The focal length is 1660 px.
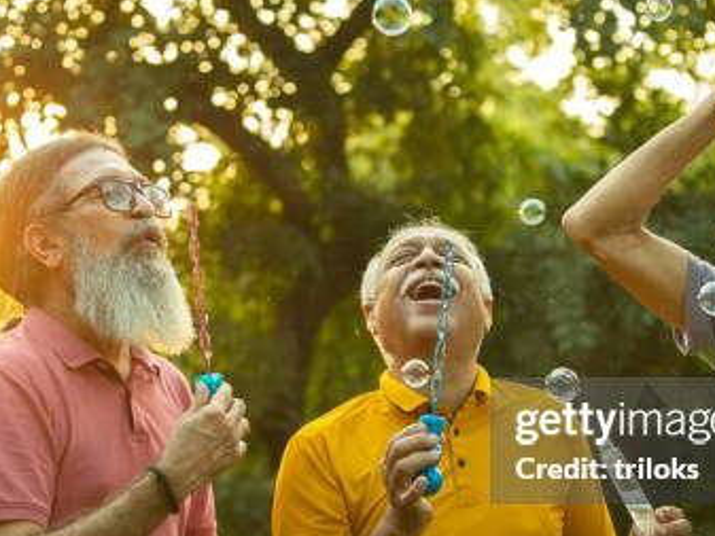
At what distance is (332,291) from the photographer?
786 cm

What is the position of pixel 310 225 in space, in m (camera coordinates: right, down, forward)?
(-0.22, -0.20, 7.80)

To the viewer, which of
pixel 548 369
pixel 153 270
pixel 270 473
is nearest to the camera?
pixel 153 270

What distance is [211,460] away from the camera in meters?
2.44

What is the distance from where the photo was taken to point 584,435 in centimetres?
309

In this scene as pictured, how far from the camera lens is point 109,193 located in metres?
2.80

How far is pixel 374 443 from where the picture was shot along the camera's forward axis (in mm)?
2901

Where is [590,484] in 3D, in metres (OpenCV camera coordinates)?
(0.42, 0.39, 2.99)

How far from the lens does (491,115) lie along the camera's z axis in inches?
395

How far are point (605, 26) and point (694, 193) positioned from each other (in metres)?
1.08

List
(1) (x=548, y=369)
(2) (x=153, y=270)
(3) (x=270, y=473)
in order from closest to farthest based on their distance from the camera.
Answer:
(2) (x=153, y=270), (1) (x=548, y=369), (3) (x=270, y=473)

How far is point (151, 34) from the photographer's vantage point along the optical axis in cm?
682

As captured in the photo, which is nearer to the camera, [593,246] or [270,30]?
[593,246]

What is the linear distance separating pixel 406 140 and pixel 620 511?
278cm

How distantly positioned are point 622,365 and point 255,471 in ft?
6.12

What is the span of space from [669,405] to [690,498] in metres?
0.54

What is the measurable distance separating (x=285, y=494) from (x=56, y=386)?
50cm

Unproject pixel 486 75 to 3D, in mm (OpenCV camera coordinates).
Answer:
(739, -1102, 9490)

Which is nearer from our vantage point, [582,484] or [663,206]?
[582,484]

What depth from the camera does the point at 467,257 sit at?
3.08m

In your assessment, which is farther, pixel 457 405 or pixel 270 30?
pixel 270 30

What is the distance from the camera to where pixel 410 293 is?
3.01 metres

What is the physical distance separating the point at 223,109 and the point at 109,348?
4586 millimetres
